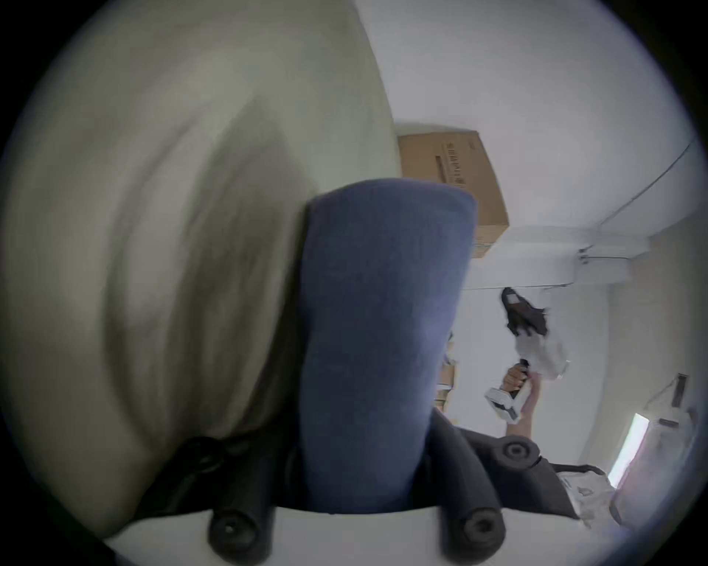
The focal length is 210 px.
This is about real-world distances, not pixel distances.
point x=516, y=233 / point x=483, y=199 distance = 6.0 feet.
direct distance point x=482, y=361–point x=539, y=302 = 4.4 feet.
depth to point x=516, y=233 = 6.6 feet.
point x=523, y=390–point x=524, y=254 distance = 9.9 feet.
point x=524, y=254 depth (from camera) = 7.7 feet.
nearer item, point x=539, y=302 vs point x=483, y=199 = Point x=483, y=199.
